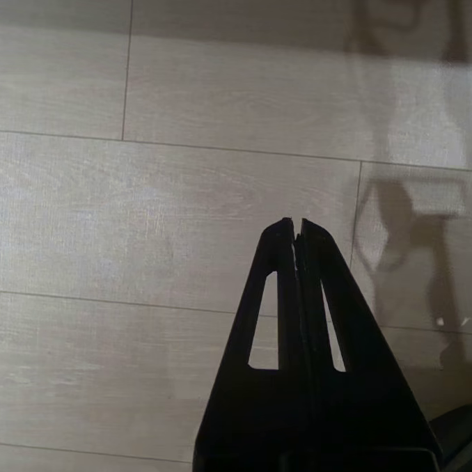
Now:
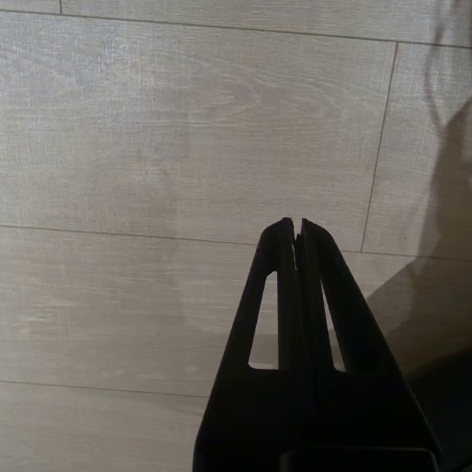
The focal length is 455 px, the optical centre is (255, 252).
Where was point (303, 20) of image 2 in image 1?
[293, 146]
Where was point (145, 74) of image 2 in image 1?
[178, 181]
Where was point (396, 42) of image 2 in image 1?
[360, 161]
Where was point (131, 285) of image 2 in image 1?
[151, 350]
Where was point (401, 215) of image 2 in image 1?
[375, 291]
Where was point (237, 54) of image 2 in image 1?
[245, 168]
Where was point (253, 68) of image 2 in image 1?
[257, 178]
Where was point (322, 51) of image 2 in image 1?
[307, 167]
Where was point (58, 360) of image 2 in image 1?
[76, 423]
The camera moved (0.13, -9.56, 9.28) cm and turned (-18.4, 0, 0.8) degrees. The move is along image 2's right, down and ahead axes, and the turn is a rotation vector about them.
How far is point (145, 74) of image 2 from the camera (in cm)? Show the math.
Same point in image 1: (178, 181)
Lens distortion: small
Corrected for the turn = (178, 181) rotated by (18.4, 0, -0.8) degrees = (167, 19)
Parallax in y = 19 - 74 = -55 px
Pixels from centre = 19 - 252 = -233 px
Depth = (focal length × move down - pixels from centre × move ahead) / parallax = (455 × (-9.56) - (-233) × 9.28) / (-55) = (-4349.8 - (-2162.24)) / (-55) = -2187.56 / (-55) = 39.8 cm
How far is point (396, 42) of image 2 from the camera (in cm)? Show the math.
Same point in image 1: (360, 161)
Lens distortion: small
Corrected for the turn = (360, 161) rotated by (18.4, 0, -0.8) degrees = (371, -9)
Parallax in y = -9 - 42 = -51 px
Pixels from centre = -9 - 252 = -261 px
Depth = (focal length × move down - pixels from centre × move ahead) / parallax = (455 × (-9.56) - (-261) × 9.28) / (-51) = (-4349.8 - (-2422.08)) / (-51) = -1927.72 / (-51) = 37.8 cm
